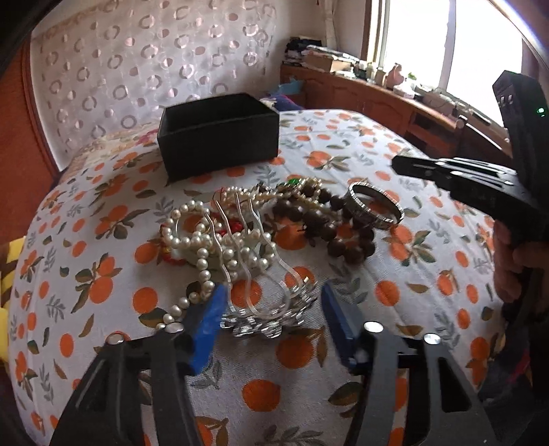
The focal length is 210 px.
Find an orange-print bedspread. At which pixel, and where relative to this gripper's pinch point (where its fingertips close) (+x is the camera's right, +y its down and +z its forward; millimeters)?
[429, 309], offset (123, 25, -5)

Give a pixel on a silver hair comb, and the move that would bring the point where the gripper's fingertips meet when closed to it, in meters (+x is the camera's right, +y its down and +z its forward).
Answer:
(247, 323), offset (-0.015, 0.018, -0.014)

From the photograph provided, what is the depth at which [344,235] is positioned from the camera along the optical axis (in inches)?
6.58

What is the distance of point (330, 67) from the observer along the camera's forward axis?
1.28 metres

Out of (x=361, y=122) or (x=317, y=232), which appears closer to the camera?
(x=317, y=232)

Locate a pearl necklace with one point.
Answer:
(192, 237)

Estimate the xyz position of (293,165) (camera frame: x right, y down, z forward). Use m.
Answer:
(0.023, -0.079, 0.236)

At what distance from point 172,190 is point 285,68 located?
7.416 feet

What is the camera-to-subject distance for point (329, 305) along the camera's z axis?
0.318 ft

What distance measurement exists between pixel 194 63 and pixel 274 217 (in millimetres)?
2093

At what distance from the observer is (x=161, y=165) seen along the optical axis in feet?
0.77

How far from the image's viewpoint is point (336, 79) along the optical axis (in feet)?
4.25

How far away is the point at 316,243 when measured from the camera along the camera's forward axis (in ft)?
0.54

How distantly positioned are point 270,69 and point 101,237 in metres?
2.33

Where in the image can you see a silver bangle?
(374, 206)

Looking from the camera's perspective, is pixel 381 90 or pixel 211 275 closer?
pixel 211 275

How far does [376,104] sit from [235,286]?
152.3 centimetres

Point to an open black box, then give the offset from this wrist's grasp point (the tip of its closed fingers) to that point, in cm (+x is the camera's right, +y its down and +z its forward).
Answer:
[220,137], offset (-5.4, -13.2, 6.3)

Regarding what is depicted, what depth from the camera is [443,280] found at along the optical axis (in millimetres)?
142

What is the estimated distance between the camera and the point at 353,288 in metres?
0.14

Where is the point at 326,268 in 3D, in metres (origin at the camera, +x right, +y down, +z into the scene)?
(0.038, 0.026, 0.150)

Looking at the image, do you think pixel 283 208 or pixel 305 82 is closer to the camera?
pixel 283 208
